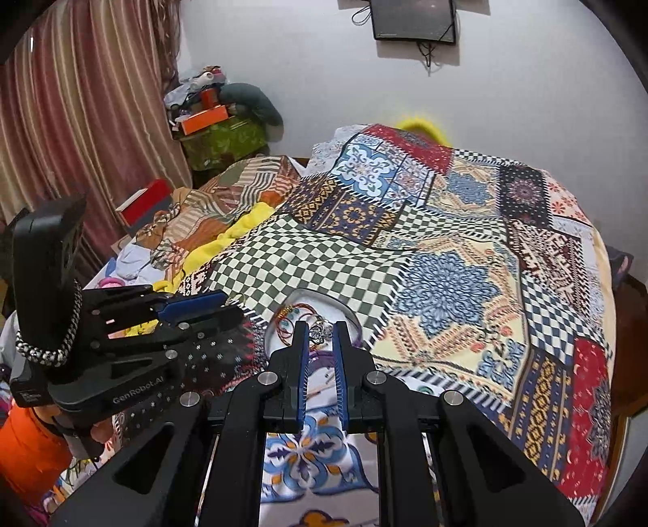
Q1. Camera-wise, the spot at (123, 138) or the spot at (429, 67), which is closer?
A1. the spot at (429, 67)

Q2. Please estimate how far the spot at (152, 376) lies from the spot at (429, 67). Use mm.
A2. about 1406mm

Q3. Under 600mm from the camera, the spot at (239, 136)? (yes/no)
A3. no

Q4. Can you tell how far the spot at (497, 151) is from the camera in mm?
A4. about 928mm

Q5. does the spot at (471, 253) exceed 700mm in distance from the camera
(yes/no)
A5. no

